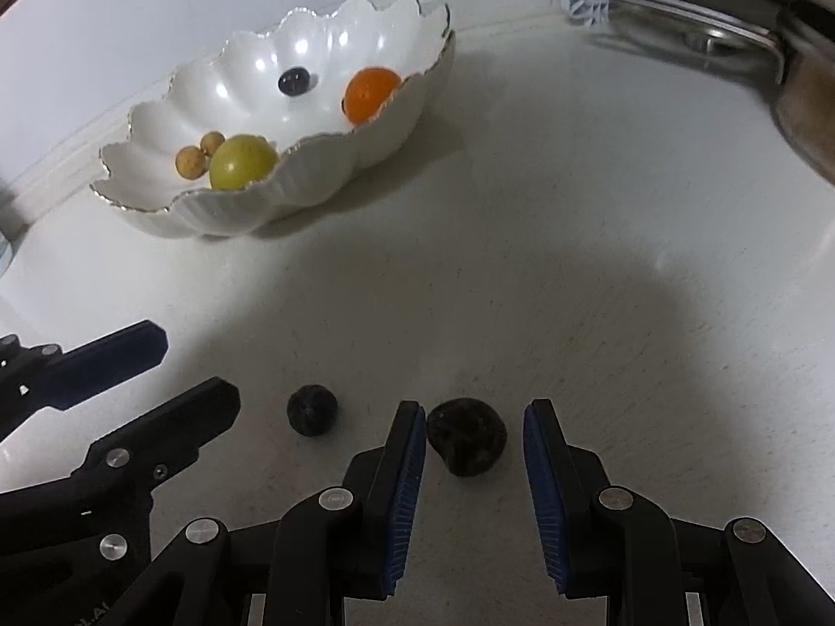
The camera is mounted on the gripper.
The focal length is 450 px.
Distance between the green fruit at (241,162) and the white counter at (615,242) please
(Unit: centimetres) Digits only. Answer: 21.9
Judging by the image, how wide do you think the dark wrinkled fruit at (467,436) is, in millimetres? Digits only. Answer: 26
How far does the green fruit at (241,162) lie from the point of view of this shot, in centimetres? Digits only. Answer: 23.8
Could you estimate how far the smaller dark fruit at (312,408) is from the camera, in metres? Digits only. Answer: 0.173
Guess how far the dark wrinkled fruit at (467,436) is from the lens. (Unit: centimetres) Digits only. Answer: 15.2
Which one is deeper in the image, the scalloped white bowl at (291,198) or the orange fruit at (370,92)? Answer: orange fruit
